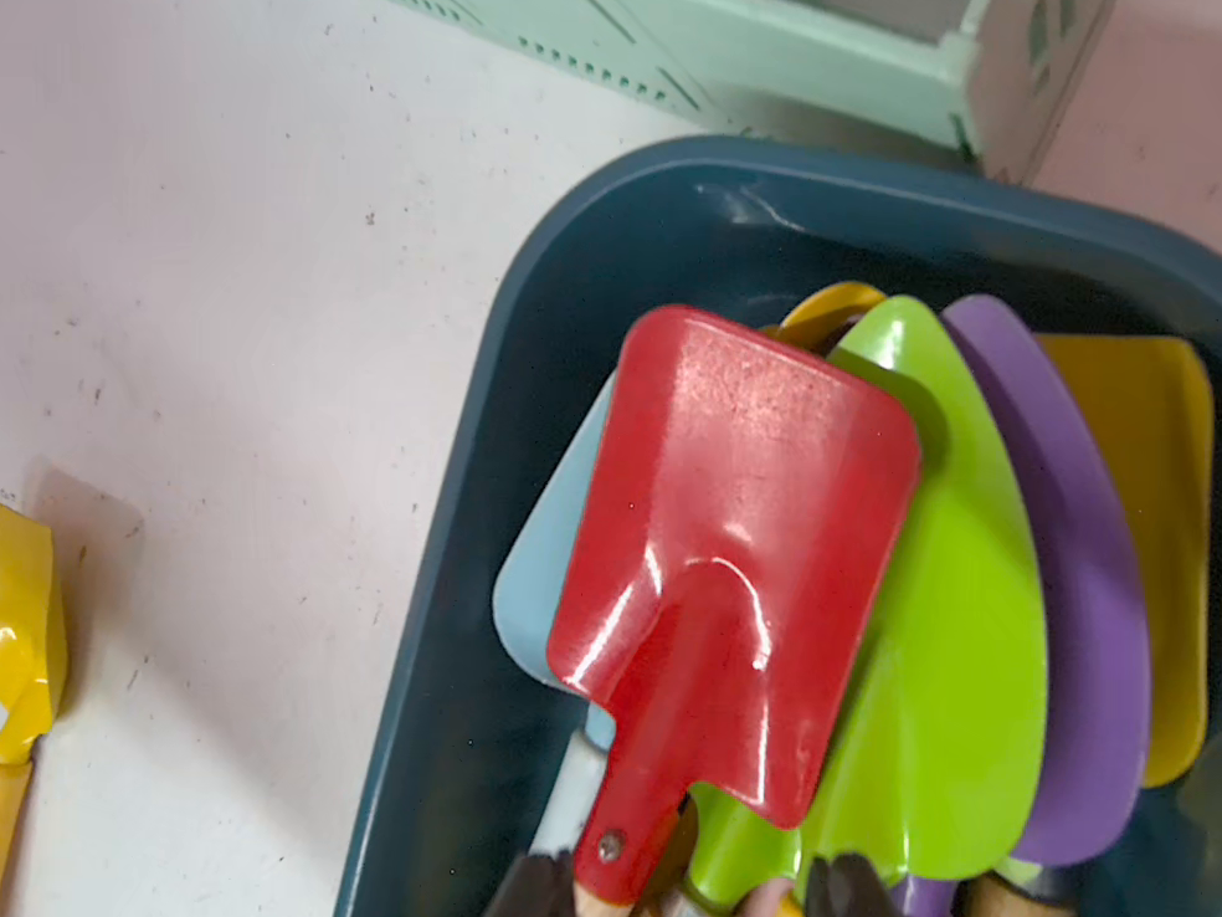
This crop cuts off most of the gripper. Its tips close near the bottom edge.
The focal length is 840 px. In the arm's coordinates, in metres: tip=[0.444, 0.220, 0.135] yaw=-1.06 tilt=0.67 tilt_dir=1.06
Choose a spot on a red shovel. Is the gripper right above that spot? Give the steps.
Red shovel: pixel (760, 459)
Spot straight below the gripper: (864, 739)
Gap right in the image ≈ -0.017 m
Gap up in the image ≈ 0.051 m
Image right, in the arm's axes = (cos(yaw), sin(yaw)) = (cos(-1.06), sin(-1.06)) = (0.489, -0.872)
Image up, in the arm's axes = (-sin(yaw), cos(yaw)) = (0.872, 0.489)
Move = gap right × image right + gap up × image up = -0.017 × (0.489, -0.872) + 0.051 × (0.872, 0.489) = (0.036, 0.040) m
Target = tip + move = (0.444, 0.220) + (0.036, 0.040) = (0.480, 0.260) m
Length of the move = √(0.036² + 0.040²) = 0.054 m
Lined up (within 0.02 m)? 0.054 ≥ 0.02, so no
